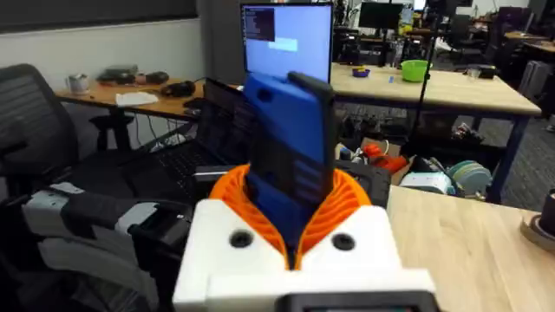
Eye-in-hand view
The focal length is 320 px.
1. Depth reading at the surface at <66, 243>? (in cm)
42
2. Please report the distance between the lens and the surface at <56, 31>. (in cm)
176
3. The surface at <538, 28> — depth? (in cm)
514
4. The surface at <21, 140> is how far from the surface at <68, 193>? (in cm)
88
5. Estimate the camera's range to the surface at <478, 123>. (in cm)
324
